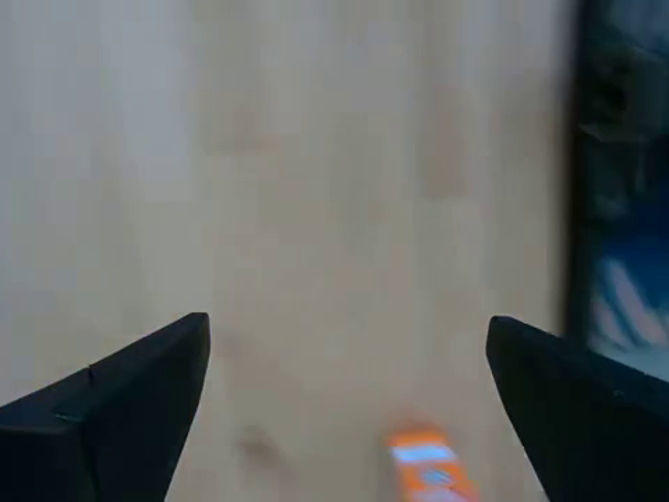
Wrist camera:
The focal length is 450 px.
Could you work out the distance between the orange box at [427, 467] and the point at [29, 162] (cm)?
My estimate is 31.8 cm.
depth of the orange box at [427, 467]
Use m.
It's 0.295 m away.
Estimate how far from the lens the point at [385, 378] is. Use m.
0.323 m, roughly.
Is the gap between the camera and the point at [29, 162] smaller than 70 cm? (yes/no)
Yes
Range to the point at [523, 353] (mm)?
About 92 mm from the camera.
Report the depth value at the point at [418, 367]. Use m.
Somewhere near 0.324 m.
